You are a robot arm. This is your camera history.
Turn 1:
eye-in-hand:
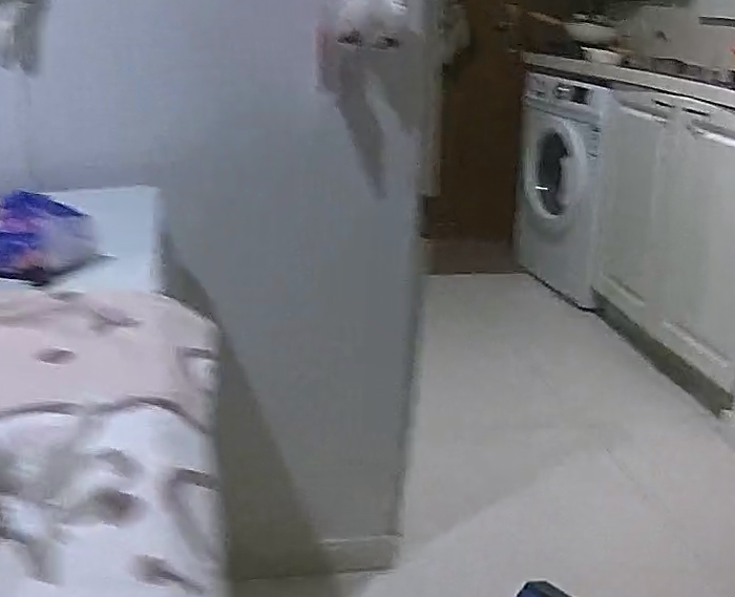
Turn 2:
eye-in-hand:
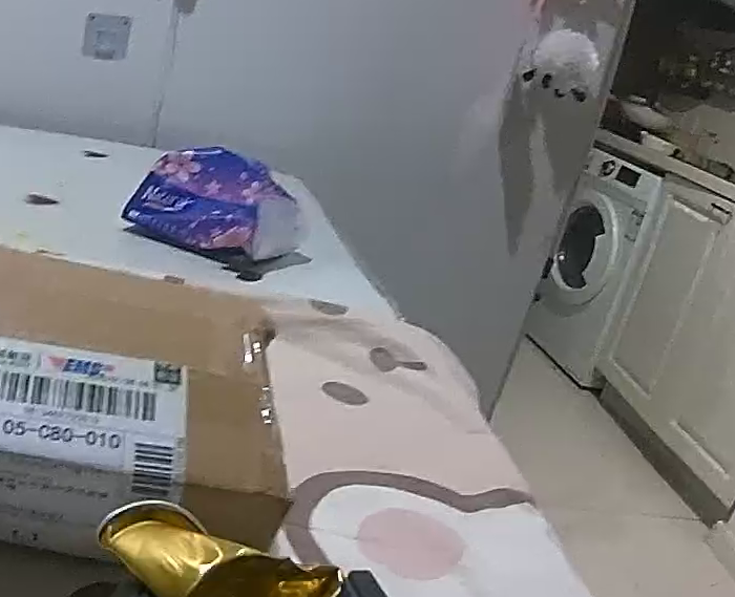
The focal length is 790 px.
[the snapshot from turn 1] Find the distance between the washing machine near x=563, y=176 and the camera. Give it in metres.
2.92 m
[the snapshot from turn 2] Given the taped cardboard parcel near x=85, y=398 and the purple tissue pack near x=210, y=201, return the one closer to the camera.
The taped cardboard parcel
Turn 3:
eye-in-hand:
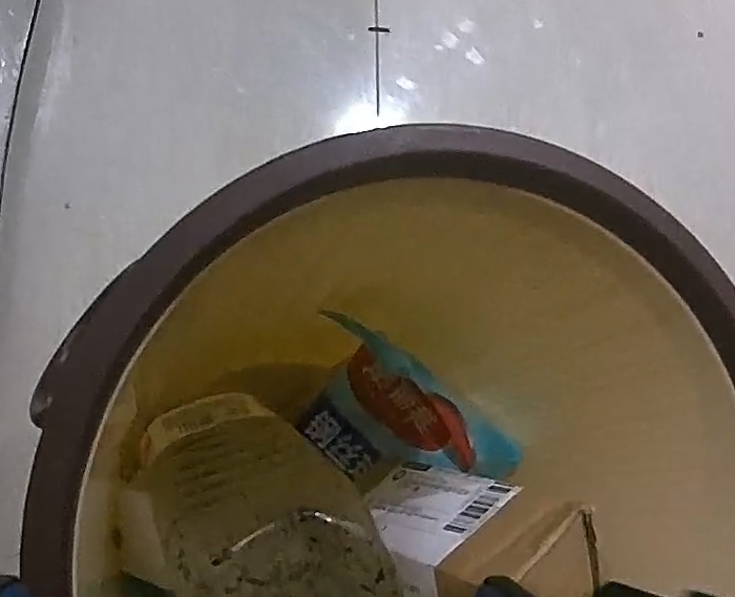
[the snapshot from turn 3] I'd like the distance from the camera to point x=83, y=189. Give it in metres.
0.45 m
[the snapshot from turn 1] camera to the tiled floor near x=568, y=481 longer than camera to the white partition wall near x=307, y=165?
Yes
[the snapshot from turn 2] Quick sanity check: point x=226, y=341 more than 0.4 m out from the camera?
No
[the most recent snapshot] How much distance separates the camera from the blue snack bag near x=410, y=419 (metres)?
0.35 m
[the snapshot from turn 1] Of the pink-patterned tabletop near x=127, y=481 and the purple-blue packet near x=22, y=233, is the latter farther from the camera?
Yes
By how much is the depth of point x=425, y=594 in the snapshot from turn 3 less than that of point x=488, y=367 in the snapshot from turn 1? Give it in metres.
2.12 m
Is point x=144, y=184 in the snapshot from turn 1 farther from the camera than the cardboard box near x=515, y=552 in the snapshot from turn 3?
Yes
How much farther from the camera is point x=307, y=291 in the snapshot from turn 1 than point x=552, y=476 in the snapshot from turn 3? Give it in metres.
0.91 m
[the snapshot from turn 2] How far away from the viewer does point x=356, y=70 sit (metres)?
1.00 m
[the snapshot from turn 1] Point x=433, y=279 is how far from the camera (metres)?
3.15 m
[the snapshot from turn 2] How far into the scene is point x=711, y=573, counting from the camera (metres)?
1.86 m
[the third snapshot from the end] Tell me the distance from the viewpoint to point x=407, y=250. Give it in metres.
1.27 m
